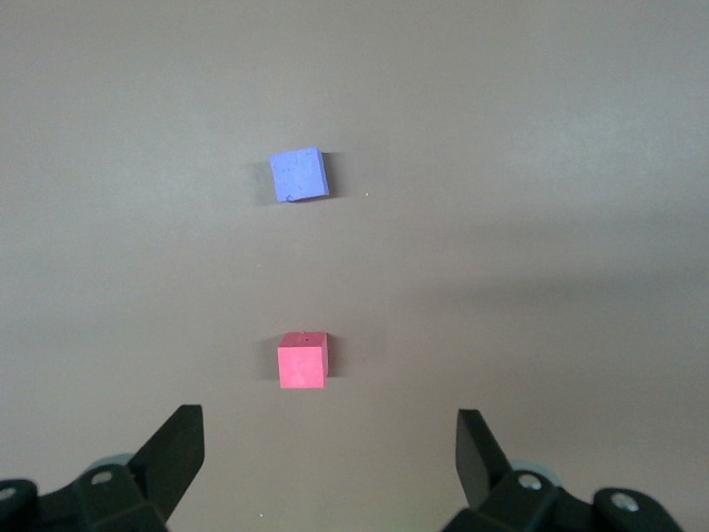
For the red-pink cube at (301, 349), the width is 6.5 cm.
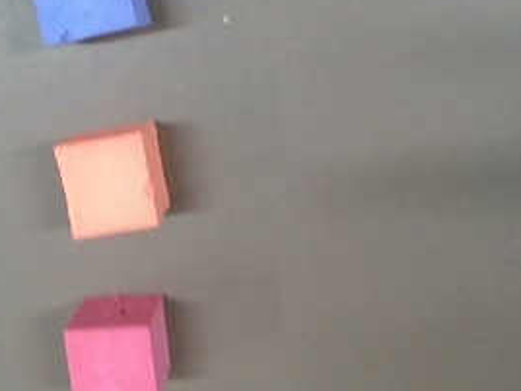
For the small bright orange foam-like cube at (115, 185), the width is 6.6 cm.
